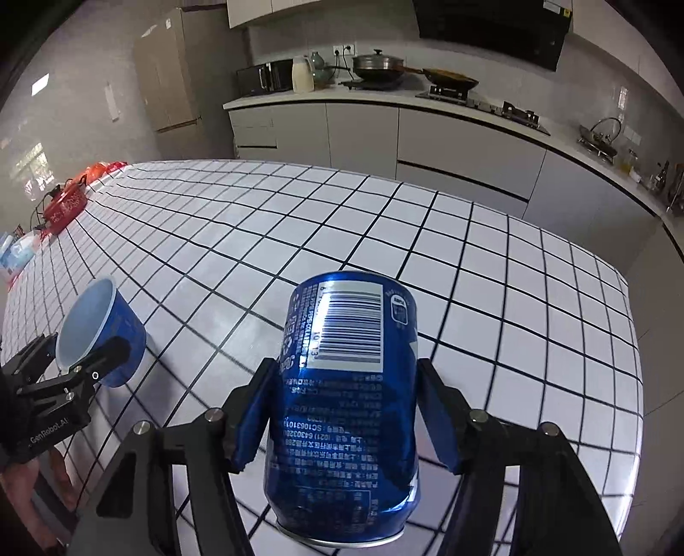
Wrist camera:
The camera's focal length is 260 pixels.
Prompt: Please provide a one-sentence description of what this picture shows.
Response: A black gripper holds a blue can above a table with a white grid-patterned surface, while another gripper holds a blue cup at the left and a kitchen counter with cookware stands in the background.

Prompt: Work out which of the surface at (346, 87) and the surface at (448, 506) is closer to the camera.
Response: surface at (448, 506)

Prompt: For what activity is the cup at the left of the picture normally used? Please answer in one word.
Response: Drinking

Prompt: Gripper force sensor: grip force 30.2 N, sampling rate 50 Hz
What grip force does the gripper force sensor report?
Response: A grip force of 30.2 N.

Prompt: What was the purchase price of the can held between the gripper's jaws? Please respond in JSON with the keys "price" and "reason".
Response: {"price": null, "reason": "The purchase price cannot be determined from the photo."}

